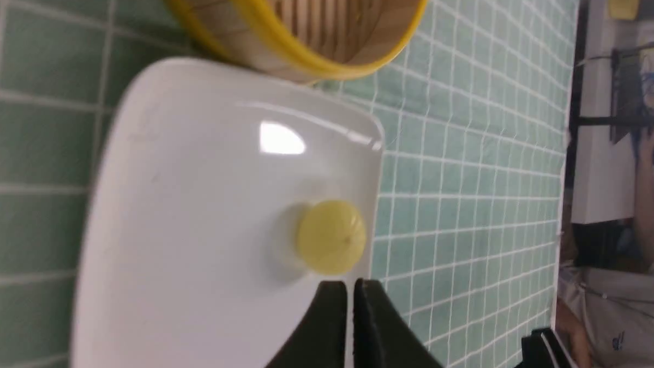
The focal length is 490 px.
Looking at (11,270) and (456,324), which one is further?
(456,324)

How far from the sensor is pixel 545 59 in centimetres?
77.7

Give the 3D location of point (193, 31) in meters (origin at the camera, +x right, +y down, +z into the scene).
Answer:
(-0.075, -0.085, 0.277)

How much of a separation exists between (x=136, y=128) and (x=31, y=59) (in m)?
0.055

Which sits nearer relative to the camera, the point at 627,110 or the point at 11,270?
the point at 11,270

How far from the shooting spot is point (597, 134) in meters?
1.224

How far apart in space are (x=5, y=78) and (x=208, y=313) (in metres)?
0.166

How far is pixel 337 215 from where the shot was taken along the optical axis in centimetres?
34.8

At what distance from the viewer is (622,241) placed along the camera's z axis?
1286 mm

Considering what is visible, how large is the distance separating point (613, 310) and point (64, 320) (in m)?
1.439

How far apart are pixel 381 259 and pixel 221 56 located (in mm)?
229

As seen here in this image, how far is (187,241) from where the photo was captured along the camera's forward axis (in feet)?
0.946

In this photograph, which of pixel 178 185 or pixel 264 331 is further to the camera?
pixel 264 331

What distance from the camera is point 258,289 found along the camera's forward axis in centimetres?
33.3

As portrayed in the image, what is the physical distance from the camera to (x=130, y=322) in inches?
10.41

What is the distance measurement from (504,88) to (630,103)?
0.725 m

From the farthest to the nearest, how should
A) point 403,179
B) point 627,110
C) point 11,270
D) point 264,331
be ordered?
point 627,110 → point 403,179 → point 264,331 → point 11,270

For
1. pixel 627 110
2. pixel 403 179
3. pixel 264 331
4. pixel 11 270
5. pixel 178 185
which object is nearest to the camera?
pixel 11 270

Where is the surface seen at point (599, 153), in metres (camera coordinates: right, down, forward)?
(0.682, -0.076, 1.232)

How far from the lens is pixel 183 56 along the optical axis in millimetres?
285

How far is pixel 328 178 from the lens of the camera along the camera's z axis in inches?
14.98

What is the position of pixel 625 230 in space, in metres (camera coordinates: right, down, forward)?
(0.774, 0.122, 1.276)

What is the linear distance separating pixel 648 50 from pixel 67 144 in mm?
1288
